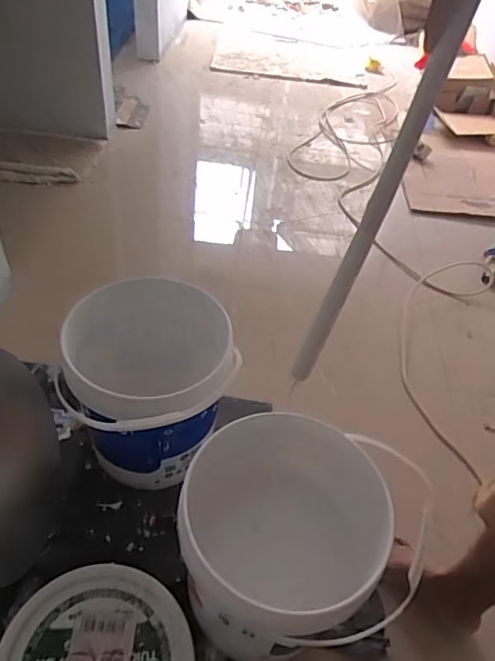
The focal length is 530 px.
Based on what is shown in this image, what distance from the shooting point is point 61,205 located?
177.6 cm

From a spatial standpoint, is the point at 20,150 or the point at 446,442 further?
the point at 20,150

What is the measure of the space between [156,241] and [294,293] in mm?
582

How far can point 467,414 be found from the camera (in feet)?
4.260

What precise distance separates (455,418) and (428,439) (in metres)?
0.103

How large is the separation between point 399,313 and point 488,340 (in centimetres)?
26.6

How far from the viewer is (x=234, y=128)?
2706mm

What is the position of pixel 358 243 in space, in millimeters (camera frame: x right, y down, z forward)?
(100, -78, 475)

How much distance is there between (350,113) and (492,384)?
5.271 ft

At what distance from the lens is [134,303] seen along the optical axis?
1006mm

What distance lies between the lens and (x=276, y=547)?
854mm

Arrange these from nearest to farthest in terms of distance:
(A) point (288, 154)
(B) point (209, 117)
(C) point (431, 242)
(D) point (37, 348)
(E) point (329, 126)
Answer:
(D) point (37, 348) < (C) point (431, 242) < (A) point (288, 154) < (E) point (329, 126) < (B) point (209, 117)

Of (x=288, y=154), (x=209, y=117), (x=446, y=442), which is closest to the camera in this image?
(x=446, y=442)

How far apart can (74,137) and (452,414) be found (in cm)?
162.1

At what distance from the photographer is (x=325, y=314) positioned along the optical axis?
523 mm

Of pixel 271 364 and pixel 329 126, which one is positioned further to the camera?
pixel 329 126

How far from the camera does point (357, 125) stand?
2428mm

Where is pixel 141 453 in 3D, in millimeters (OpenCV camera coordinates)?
(-197, 227, 974)

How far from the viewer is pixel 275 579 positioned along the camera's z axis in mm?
825

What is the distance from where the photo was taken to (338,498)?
35.27 inches

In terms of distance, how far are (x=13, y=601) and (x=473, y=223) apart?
1.802 m

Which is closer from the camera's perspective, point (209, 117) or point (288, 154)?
point (288, 154)

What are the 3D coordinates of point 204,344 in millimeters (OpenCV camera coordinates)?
(-95, 30, 1154)
